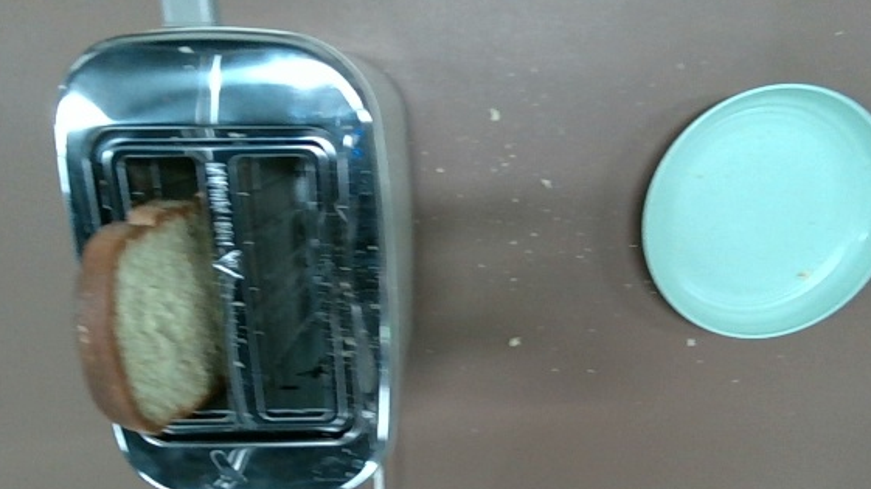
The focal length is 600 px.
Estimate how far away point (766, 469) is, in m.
0.56
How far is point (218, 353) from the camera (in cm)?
32.2
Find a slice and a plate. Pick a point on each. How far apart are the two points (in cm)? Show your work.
Slice: pixel (148, 284), depth ≈ 27.3 cm
Plate: pixel (772, 205), depth ≈ 47.6 cm
Gap in the image plane ≈ 39.1 cm
Depth gap = 47.6 - 27.3 = 20.3 cm
Straight-line distance = √(gap in the image plane² + depth gap²) = √(39.1² + 20.3²) = 44.1 cm
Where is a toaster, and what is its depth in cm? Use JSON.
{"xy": [269, 124], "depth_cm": 27.4}
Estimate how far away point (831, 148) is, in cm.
45.9
